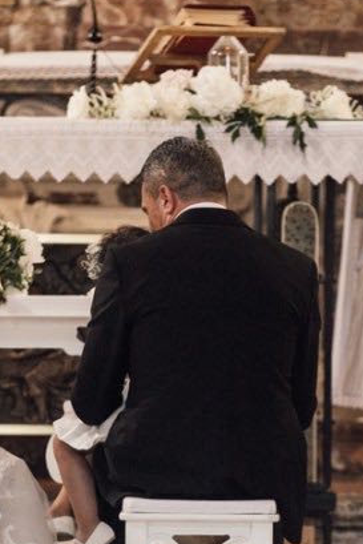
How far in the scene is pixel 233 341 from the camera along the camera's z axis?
31.0 feet

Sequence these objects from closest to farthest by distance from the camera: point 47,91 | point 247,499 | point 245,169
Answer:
point 247,499 → point 245,169 → point 47,91

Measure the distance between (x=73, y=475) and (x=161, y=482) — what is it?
564 millimetres

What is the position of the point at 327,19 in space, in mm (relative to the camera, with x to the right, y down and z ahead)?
(777, -1343, 18016)

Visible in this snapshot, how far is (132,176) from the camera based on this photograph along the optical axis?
11.9 m

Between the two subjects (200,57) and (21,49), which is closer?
(200,57)

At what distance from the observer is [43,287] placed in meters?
14.8

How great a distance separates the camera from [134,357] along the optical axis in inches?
373

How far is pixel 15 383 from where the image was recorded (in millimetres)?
15404

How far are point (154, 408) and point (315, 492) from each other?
86.3 inches

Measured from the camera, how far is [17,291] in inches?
449

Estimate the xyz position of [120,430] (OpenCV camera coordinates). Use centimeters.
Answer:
(-17, 44, 944)

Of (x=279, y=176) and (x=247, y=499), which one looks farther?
(x=279, y=176)

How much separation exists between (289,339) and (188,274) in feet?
1.26

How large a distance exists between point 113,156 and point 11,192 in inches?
195

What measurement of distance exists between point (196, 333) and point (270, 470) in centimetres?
43

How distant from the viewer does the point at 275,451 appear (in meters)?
9.40

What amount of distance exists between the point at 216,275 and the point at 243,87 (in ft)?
8.23

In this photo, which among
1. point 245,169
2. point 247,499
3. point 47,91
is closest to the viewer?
point 247,499

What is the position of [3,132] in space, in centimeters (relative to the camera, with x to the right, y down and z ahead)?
(-63, -50, 1202)

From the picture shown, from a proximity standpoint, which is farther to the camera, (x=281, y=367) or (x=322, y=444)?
(x=322, y=444)

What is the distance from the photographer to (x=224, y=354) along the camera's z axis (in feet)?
30.9

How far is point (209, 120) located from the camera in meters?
11.6
